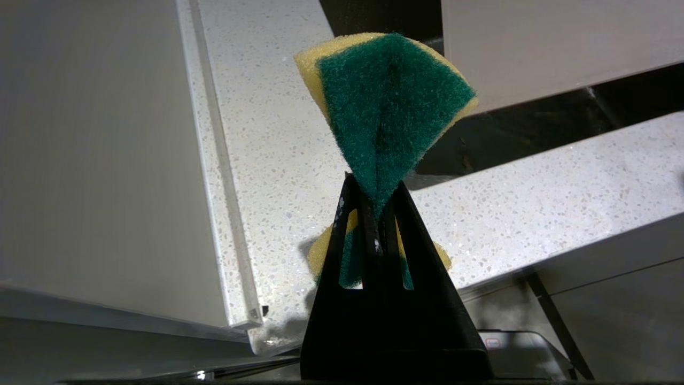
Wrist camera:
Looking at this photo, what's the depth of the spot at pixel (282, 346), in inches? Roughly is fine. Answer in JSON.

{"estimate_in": 11}

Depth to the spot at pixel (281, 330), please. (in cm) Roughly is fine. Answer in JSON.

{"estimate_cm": 28}

